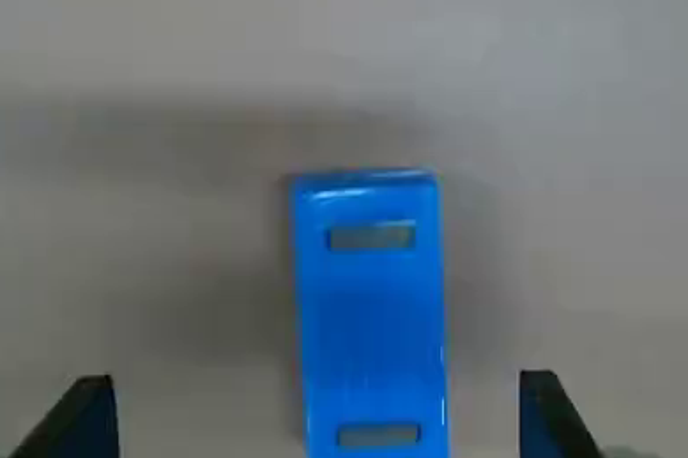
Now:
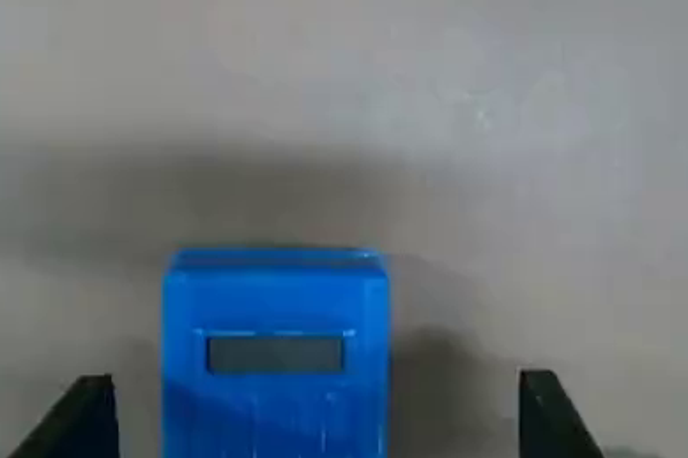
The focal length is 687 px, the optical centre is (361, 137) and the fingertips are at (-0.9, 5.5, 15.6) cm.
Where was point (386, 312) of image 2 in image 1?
[438, 217]
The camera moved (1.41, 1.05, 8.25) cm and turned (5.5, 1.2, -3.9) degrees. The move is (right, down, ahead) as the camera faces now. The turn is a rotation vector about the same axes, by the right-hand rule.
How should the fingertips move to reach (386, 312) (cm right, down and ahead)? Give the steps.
In image 1: (438, 217)
Lens distortion: small
Without the rotation = (438, 217) rotated by (-5.5, -1.2, 3.9) degrees = (417, 289)
Disparity in x = 417 − 386 = 31 px
Pixels from centre = 417 − 361 = 56 px
Depth = (focal length × move right − pixels from centre × move ahead) / disparity = (687 × 1.41 − 56 × 8.25) / 31 = (968.67 − 462) / 31 = 506.67 / 31 = 16.3 cm
Right of the camera = (x − centre x) × depth / focal length = (386 − 361) × 16.3 / 687 = 0.6 cm
Down from the camera = (y − centre y) × depth / focal length = (312 − 137) × 16.3 / 687 = 4.2 cm
From the fingertips = (right, down, depth) − fingertips = (0.6, 4.2, 16.3) − (-0.9, 5.5, 15.6) = (1.5, -1.3, 0.7) cm
Would the fingertips close on that exact spot? maybe
